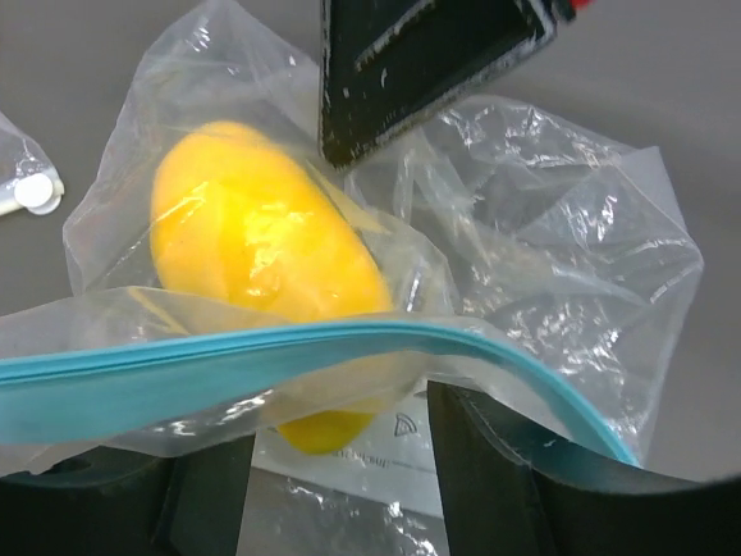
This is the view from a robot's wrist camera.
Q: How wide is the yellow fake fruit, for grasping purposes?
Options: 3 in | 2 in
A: 3 in
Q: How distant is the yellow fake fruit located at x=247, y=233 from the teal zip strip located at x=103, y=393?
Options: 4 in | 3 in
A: 3 in
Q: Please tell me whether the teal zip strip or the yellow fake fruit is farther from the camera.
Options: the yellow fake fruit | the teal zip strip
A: the yellow fake fruit
